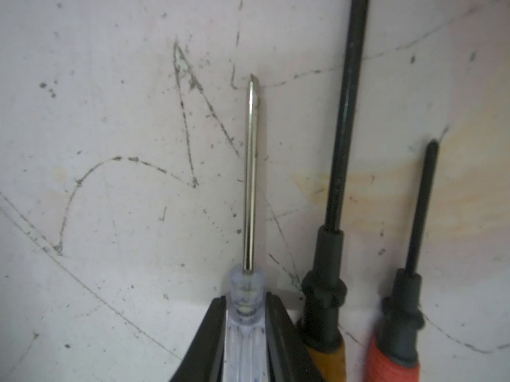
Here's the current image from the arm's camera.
**How far would my fingertips travel in a straight line to get to the orange handle at pixel column 387, row 369? Reply in plain English.**
Estimated at 6.1 cm.

